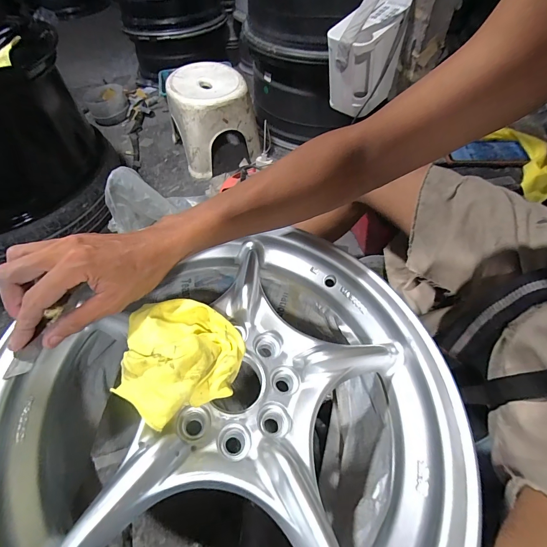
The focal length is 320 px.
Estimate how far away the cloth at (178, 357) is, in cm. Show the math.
Opposite edges: (121, 360), (243, 360)
Real size ≈ 10.9 cm
Size in the image = 243 − 121 = 122 px
Depth = focal length × real size / size in the image = 320 × 10.9 / 122 = 28.6 cm
